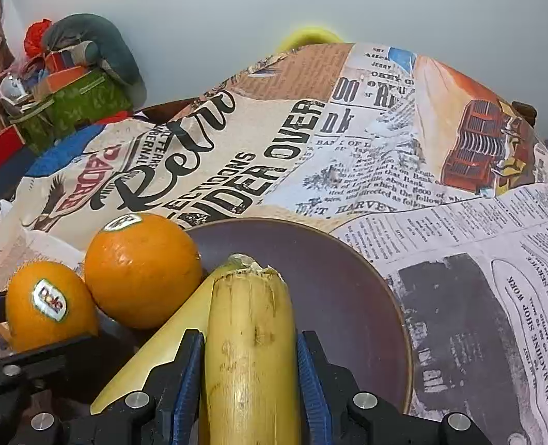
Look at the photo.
Depth estimate for point (281, 24), please. Tell me briefly.
Looks like 1174 mm.
As seen in the photo, which lies farther from the camera: point (447, 78) or point (145, 83)? Tell me briefly.
Probably point (145, 83).
farther from camera: point (275, 441) than point (187, 44)?
No
farther from camera: point (134, 204) or point (147, 112)? Answer in a sentence.
I think point (147, 112).
What's the distance between point (281, 24) and point (134, 204)? Tell me briefly.
Around 1223 mm.
Taking depth into account, what's the distance between point (147, 112) and point (275, 441)? Tell me briefly.
Just about 1013 mm.
